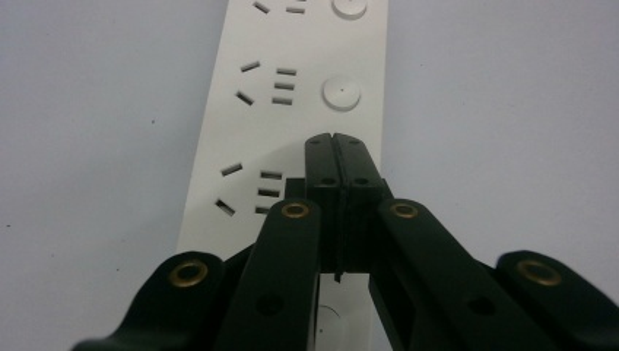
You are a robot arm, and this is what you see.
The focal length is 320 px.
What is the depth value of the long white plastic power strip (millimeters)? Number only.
122
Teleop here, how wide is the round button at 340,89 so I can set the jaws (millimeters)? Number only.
14
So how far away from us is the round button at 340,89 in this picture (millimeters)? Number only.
121
